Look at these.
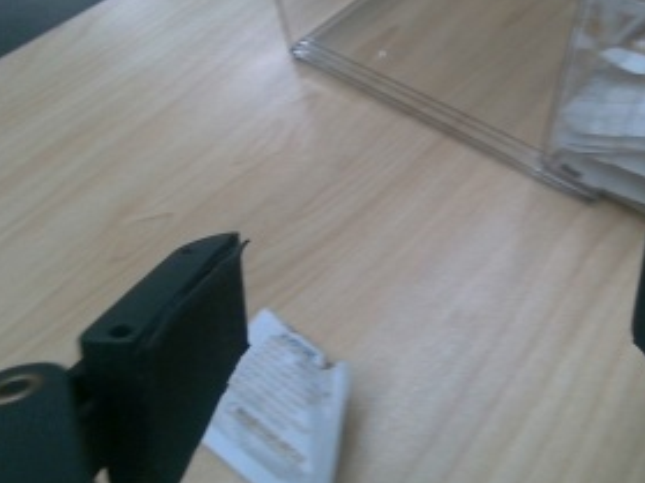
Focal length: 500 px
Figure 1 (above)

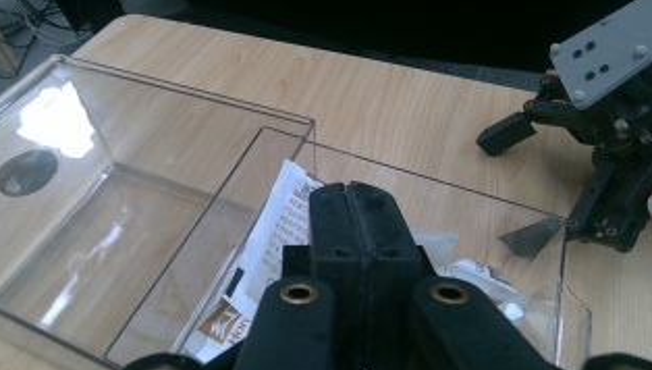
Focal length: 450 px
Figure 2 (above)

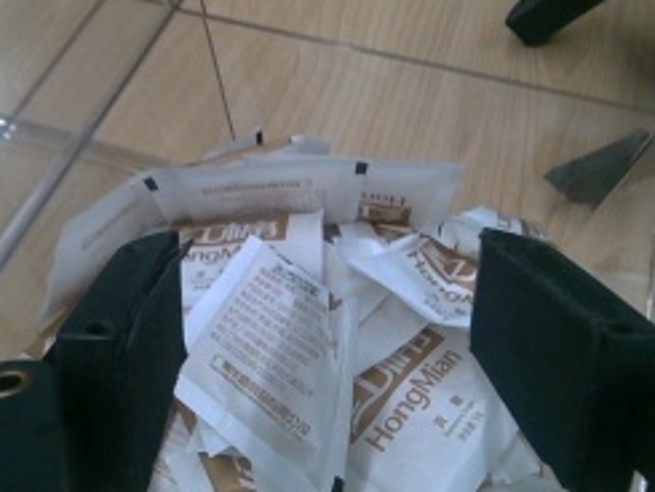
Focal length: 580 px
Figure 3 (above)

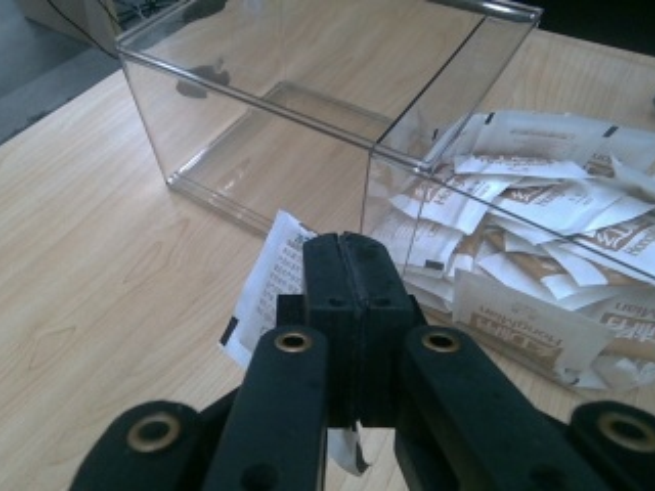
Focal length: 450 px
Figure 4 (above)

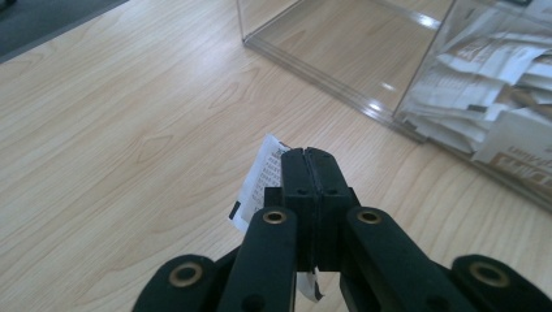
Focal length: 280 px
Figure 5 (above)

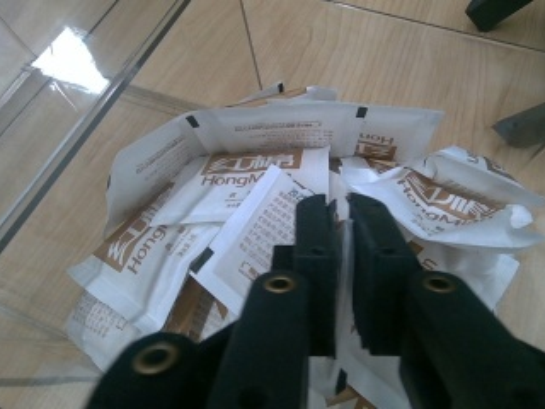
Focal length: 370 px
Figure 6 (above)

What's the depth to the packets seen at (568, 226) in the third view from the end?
0.226 m.
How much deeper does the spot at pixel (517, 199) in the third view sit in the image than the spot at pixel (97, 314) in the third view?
0.169 m.
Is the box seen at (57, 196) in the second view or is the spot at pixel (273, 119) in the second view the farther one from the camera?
The box seen at (57, 196) in the second view.
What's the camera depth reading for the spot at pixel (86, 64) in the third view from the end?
1.478 m.
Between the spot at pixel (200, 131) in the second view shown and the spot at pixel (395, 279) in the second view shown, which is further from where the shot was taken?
The spot at pixel (200, 131) in the second view shown.
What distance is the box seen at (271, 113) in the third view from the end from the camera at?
0.203 m.
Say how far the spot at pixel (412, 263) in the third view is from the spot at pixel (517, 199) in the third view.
0.093 m.
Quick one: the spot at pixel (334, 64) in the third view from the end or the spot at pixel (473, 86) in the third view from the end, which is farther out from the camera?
The spot at pixel (334, 64) in the third view from the end.
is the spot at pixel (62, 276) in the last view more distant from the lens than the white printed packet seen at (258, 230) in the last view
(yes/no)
Yes.
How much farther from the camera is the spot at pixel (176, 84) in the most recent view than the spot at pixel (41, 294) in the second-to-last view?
0.093 m.
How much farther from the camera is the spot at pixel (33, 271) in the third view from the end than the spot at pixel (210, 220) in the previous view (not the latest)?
0.091 m.
